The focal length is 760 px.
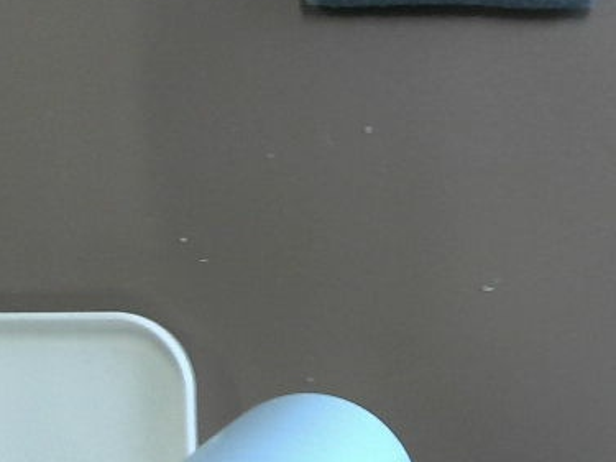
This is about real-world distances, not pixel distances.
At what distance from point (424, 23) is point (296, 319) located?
0.14 meters

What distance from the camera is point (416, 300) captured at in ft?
1.06

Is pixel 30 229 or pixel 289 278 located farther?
pixel 30 229

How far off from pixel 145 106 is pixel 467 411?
7.67 inches

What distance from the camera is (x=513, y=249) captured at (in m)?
0.31

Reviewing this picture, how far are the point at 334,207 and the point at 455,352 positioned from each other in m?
0.08

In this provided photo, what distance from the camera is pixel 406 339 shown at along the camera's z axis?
323 millimetres

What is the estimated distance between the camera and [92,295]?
352 millimetres

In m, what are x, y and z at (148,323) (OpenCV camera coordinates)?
(-0.069, 0.040, 0.337)

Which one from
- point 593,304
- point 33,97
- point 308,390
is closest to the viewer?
point 593,304

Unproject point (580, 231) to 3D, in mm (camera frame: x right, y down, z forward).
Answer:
(113, 0, 308)

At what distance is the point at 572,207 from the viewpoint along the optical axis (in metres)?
0.31

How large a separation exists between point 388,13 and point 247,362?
0.16 meters

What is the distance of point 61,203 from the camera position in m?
0.35

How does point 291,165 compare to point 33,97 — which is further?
point 33,97

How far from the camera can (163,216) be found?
0.34 metres

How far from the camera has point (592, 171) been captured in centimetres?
30.7

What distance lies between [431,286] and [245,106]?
0.372 feet

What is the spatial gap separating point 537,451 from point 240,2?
0.23 m

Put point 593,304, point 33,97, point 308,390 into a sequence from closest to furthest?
point 593,304 < point 308,390 < point 33,97

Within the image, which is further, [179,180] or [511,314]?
[179,180]

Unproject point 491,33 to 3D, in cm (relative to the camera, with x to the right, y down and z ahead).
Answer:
(7.8, -8.4, 31.5)

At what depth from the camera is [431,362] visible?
0.32m
